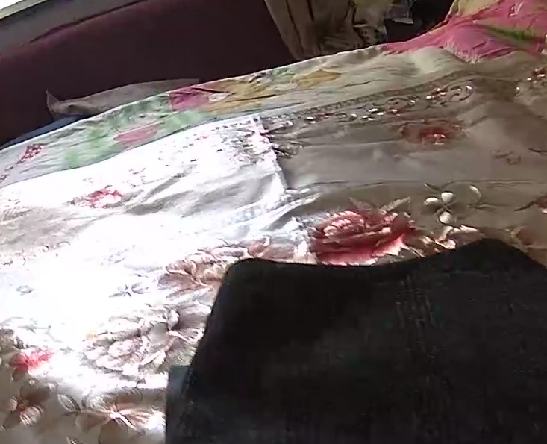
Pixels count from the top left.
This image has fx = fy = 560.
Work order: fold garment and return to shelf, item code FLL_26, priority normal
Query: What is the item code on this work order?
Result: FLL_26
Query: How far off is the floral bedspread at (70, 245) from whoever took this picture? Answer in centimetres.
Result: 56.3 centimetres.
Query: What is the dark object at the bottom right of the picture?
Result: a folded piece of dark fabric
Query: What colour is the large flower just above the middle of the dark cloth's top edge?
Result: The large flower is red-pink.
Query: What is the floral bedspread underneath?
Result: The floral bedspread is under a dark piece of folded cloth.
